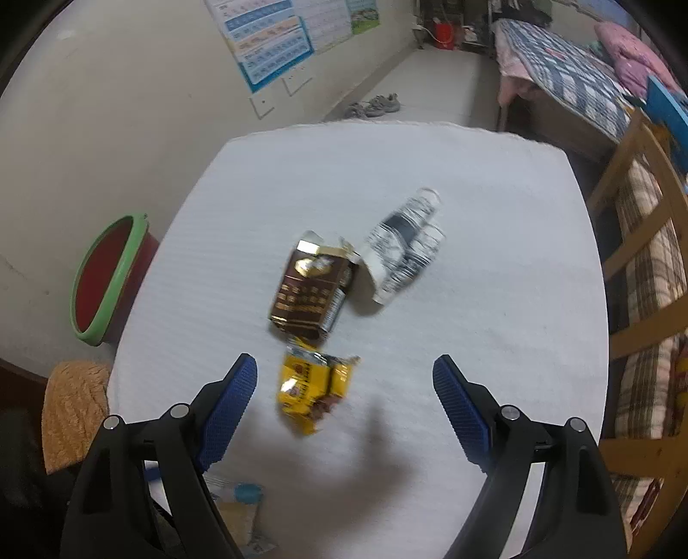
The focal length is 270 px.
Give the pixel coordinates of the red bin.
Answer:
(110, 280)

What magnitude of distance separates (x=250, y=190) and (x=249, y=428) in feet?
0.894

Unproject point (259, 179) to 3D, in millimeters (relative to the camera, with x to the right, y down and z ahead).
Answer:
(-112, -144, 309)

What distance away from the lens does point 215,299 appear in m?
0.247

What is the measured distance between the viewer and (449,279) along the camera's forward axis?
20.4 cm

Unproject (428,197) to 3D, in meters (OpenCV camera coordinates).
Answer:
(0.065, -0.073, 0.191)

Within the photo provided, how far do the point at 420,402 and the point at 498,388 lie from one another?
60 millimetres

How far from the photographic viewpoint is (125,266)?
27.0 cm

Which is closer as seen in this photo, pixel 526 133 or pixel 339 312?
pixel 339 312

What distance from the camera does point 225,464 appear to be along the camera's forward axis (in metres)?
0.177

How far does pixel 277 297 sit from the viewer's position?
0.206 m

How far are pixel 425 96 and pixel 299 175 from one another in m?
1.292

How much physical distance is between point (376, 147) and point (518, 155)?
0.182m

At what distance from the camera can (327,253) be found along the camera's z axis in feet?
0.693

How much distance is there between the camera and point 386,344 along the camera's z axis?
0.195 meters

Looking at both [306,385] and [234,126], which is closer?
[306,385]

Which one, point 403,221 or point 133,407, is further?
point 133,407

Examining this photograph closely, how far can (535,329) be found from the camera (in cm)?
17.1
